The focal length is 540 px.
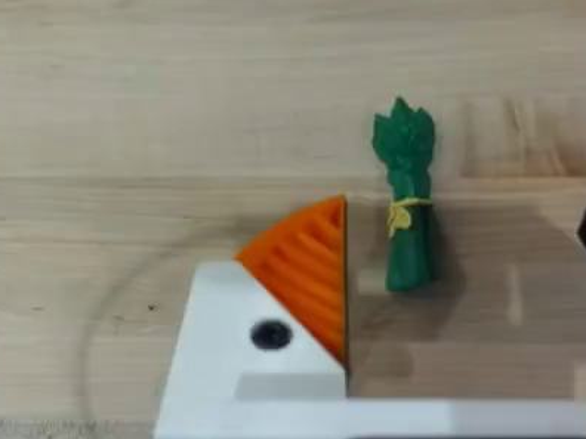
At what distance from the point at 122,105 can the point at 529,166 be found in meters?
0.19

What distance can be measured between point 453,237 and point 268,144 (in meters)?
0.10

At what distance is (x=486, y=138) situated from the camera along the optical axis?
0.761 feet

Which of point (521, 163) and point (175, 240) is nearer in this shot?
point (521, 163)

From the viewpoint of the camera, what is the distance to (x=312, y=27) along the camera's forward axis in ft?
0.73

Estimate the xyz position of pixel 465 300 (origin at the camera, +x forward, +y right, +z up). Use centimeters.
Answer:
(26.2, 8.6, -4.0)

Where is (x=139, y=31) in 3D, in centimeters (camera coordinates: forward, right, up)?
(23.6, -6.5, 8.0)

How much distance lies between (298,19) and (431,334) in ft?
0.54

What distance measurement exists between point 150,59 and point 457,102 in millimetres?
135

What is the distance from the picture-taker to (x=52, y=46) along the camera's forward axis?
24.6 cm

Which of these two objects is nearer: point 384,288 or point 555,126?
point 555,126

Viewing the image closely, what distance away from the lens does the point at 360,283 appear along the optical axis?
264 mm

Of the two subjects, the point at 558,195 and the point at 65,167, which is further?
the point at 65,167

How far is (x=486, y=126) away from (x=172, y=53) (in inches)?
5.50

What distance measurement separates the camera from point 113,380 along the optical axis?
0.987 feet

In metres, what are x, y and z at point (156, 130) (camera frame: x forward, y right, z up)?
(0.253, -0.062, 0.041)

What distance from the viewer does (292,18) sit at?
223 mm

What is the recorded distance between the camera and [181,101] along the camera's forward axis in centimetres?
24.5

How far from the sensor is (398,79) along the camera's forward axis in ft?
0.75

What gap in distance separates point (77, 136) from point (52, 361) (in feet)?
0.42

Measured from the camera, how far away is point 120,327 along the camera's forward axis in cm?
29.5
